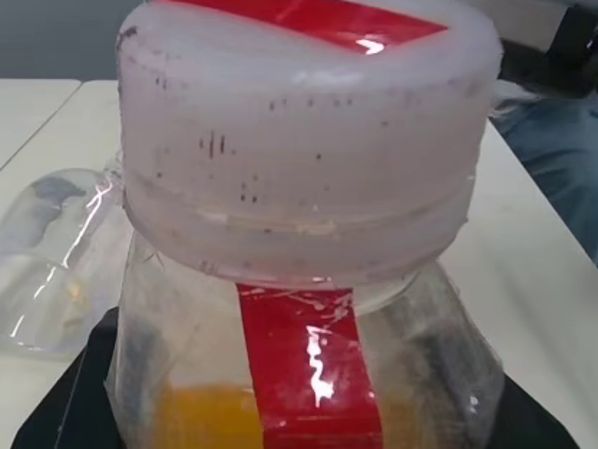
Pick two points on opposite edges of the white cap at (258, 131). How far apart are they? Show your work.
True size: about 3.8 cm
Edge pixels: (122, 131), (482, 131)
Apparent size = 482 - 122 = 360 px
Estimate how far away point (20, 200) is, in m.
0.256
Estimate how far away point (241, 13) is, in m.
0.062
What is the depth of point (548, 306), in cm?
28.1
